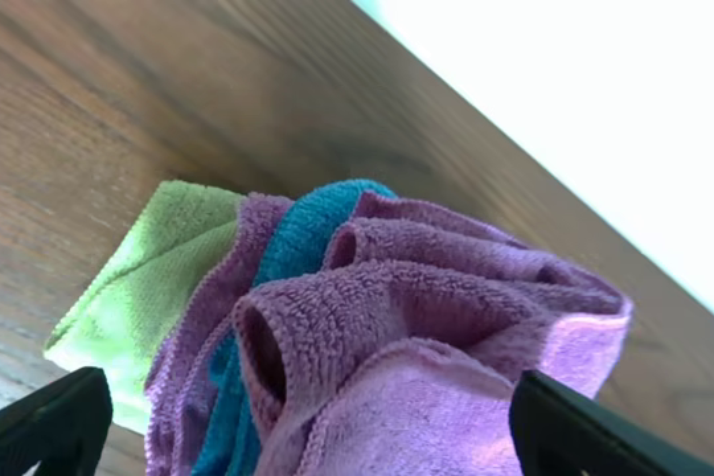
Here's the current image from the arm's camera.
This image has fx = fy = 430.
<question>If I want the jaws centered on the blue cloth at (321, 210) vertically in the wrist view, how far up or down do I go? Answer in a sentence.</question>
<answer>Measured in the wrist cam image, the blue cloth's vertical distance from the end effector's aim line is 1.3cm up.</answer>
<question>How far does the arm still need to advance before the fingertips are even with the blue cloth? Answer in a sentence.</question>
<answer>The remaining forward travel before the fingers are even with the blue cloth is 7.3cm.</answer>
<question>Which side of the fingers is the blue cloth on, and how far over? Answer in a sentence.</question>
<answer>In the left-right direction, the blue cloth is displaced from the claw by 0.6cm to the right.</answer>
